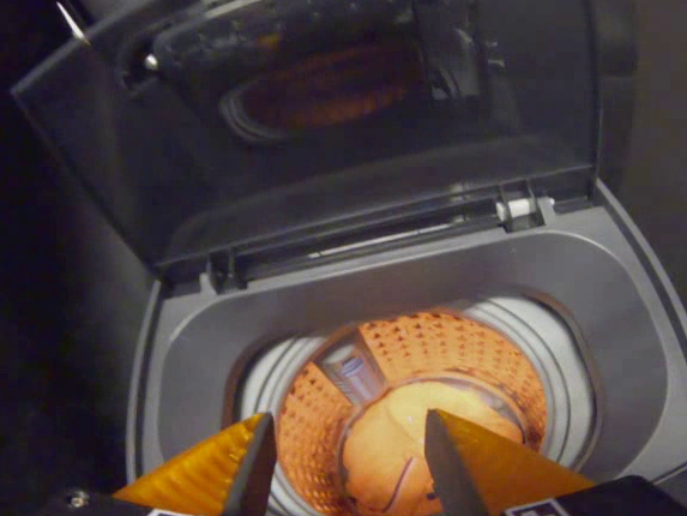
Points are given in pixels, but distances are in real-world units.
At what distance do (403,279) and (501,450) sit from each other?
0.188m

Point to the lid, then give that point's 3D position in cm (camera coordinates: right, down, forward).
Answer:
(345,99), at (0.1, -9.9, 19.7)

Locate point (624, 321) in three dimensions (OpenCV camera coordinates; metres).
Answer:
(0.175, 0.044, 0.197)

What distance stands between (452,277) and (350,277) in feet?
0.245

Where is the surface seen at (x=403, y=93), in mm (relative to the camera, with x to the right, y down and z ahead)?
(32, -103, 195)

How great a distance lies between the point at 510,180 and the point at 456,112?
0.067 metres

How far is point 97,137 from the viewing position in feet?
0.665

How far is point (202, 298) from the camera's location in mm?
303

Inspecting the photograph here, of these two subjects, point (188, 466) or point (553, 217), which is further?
point (553, 217)

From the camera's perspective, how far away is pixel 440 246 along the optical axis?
0.858ft

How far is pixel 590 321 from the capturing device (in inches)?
9.14

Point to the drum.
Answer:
[417, 360]

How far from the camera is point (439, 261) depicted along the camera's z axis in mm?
266

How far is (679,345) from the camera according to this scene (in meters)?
0.158

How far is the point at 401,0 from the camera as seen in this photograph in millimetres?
150

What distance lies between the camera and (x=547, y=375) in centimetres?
25.1

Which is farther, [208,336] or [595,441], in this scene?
[208,336]

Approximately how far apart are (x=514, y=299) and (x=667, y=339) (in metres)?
0.137
